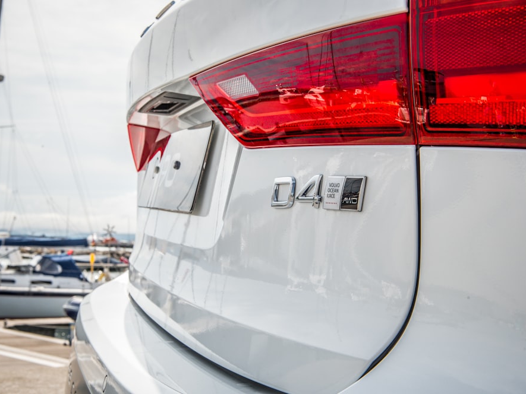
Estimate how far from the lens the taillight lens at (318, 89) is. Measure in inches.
39in
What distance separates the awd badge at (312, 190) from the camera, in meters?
0.98m
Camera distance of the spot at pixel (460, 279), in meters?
0.85m
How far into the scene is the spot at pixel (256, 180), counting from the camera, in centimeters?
110cm
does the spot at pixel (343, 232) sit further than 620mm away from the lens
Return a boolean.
True
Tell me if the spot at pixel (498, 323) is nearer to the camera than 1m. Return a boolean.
True
